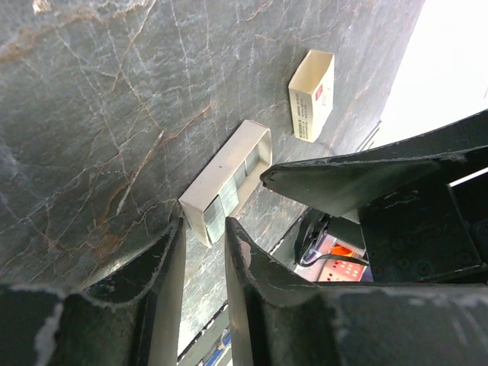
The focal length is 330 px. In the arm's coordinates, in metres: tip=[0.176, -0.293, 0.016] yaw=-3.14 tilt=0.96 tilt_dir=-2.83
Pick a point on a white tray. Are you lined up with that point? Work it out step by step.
White tray: at (216, 163)
Where the gripper would land if it went straight down: (203, 225)
Error right in the picture ≈ 0.018 m
Error up in the picture ≈ 0.021 m
Picture right, in the arm's axes = (cos(yaw), sin(yaw)) = (cos(-3.14), sin(-3.14)) = (-1.000, -0.002)
Picture up, in the arm's axes = (-sin(yaw), cos(yaw)) = (0.002, -1.000)
Move = error right × picture right + error up × picture up = 0.018 × (-1.000, -0.002) + 0.021 × (0.002, -1.000) = (-0.018, -0.021) m
Goal = tip + move = (0.176, -0.293) + (-0.018, -0.021) = (0.158, -0.314) m
Length of the move = √((-0.018)² + (-0.021)²) = 0.028 m
Lined up (within 0.02 m)? 0.028 ≥ 0.02, so no
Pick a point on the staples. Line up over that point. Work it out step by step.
Staples: at (234, 187)
Where the gripper would land if it went straight down: (203, 225)
Error right in the picture ≈ 0.021 m
Error up in the picture ≈ 0.009 m
Picture right, in the arm's axes = (cos(yaw), sin(yaw)) = (cos(-3.14), sin(-3.14)) = (-1.000, -0.002)
Picture up, in the arm's axes = (-sin(yaw), cos(yaw)) = (0.002, -1.000)
Move = error right × picture right + error up × picture up = 0.021 × (-1.000, -0.002) + 0.009 × (0.002, -1.000) = (-0.021, -0.009) m
Goal = tip + move = (0.176, -0.293) + (-0.021, -0.009) = (0.155, -0.302) m
Length of the move = √((-0.021)² + (-0.009)²) = 0.023 m
Lined up to begin with (within 0.02 m)? 0.023 ≥ 0.02, so no
